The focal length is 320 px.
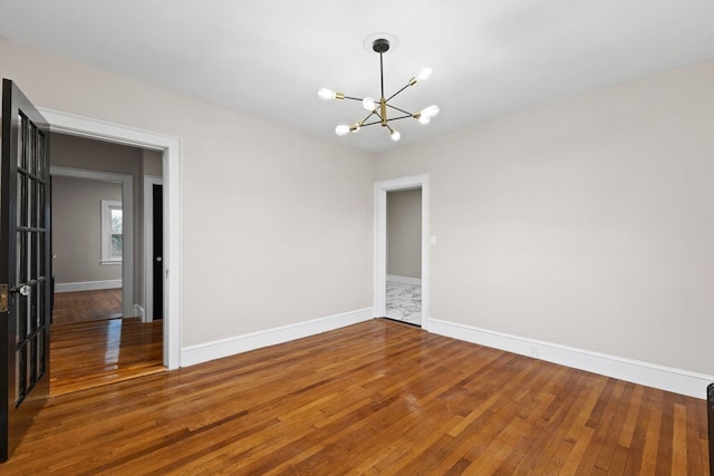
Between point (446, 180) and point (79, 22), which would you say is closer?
point (79, 22)

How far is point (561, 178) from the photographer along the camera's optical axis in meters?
3.31

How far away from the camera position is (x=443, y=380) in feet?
9.53

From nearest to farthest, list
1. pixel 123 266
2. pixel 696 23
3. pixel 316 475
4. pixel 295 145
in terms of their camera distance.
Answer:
pixel 316 475
pixel 696 23
pixel 295 145
pixel 123 266

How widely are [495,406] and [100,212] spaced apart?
29.2 feet

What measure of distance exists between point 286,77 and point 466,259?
9.53ft

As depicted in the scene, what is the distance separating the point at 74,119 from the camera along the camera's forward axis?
2.63m

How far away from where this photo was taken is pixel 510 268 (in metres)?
3.69

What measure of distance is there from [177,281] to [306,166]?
207cm

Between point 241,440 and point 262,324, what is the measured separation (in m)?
1.83

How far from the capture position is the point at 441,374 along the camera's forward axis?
3.05 m

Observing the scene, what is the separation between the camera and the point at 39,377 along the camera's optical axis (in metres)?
2.33

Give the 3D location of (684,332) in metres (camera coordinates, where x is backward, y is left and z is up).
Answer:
(-2.67, -2.72, -0.79)

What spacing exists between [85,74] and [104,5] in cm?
98

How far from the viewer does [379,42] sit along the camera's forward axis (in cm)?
232

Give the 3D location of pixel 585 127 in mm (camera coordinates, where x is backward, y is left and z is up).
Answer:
(-3154, -2241, 1085)

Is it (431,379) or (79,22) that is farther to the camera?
(431,379)

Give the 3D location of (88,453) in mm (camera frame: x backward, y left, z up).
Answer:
(-1890, 1579, -1267)

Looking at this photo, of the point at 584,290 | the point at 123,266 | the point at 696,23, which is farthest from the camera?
the point at 123,266

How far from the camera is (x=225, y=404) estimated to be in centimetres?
247

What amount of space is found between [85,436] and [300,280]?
97.4 inches

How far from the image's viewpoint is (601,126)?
3062mm

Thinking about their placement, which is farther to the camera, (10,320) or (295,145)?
(295,145)
